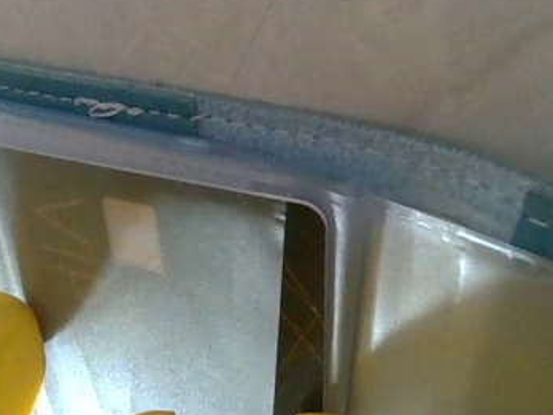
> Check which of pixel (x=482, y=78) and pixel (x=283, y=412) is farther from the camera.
pixel (x=283, y=412)
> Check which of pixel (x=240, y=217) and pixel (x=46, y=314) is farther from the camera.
pixel (x=46, y=314)
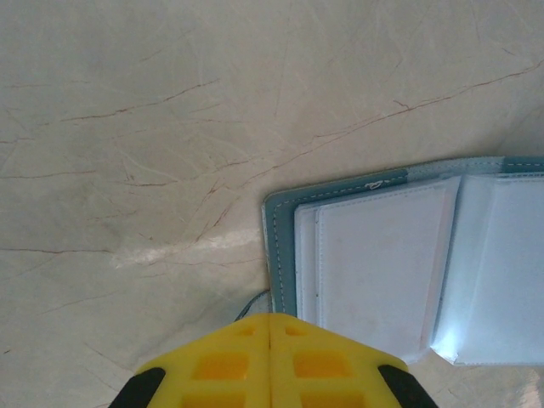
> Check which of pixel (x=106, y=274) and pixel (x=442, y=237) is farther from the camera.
pixel (x=442, y=237)
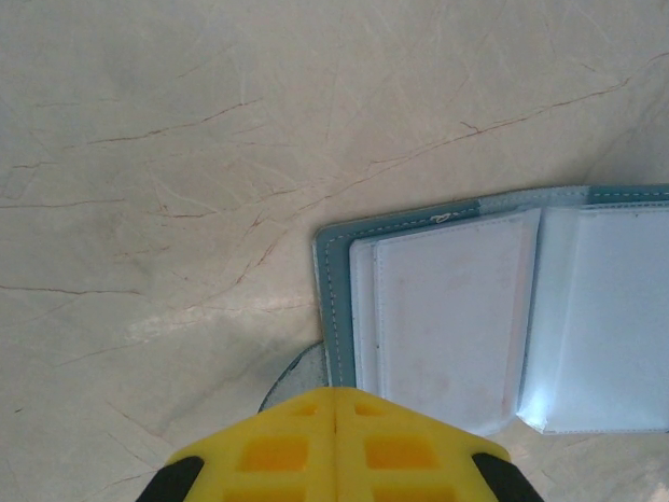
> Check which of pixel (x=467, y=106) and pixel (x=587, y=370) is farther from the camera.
pixel (x=587, y=370)
